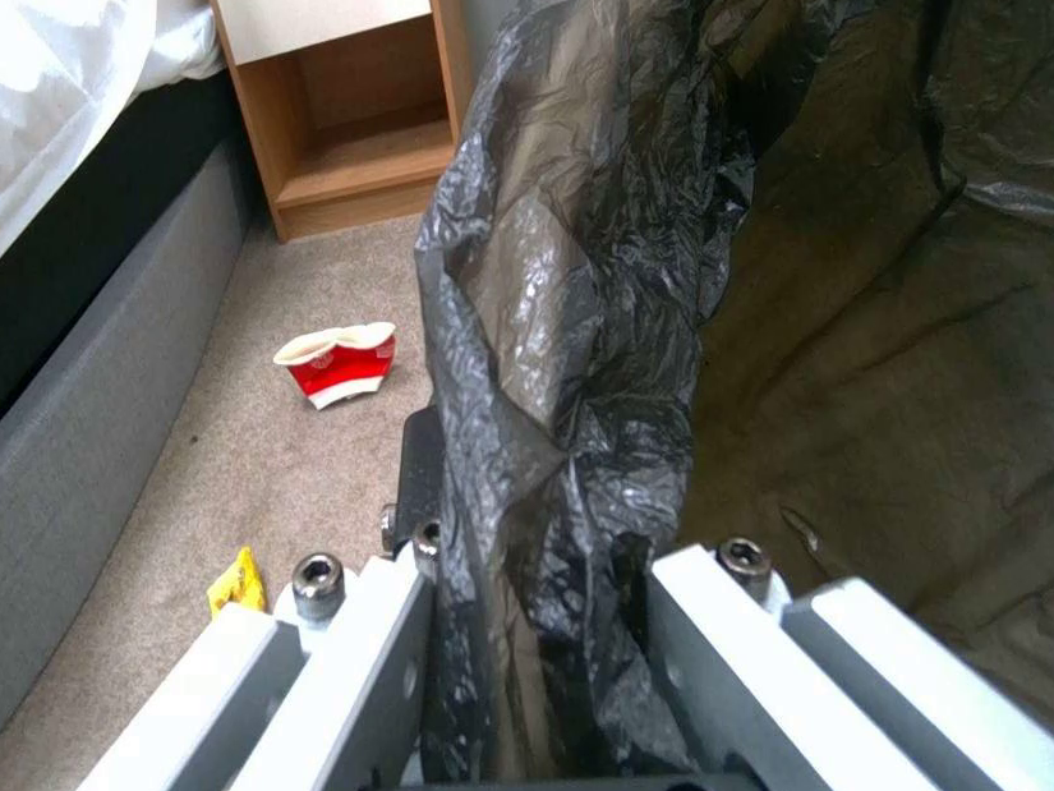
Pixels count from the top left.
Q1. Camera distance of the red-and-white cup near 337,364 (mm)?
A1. 840

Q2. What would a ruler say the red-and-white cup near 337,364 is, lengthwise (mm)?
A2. 136

